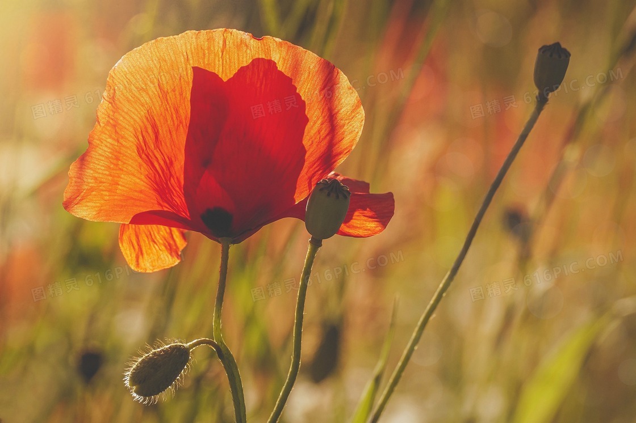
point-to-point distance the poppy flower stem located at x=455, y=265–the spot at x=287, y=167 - 5 cm
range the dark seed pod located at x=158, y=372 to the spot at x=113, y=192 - 5 cm
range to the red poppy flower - 25 cm
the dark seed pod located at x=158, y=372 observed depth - 23 cm
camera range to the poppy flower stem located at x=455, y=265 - 24 cm
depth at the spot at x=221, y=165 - 25 cm
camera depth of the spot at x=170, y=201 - 25 cm
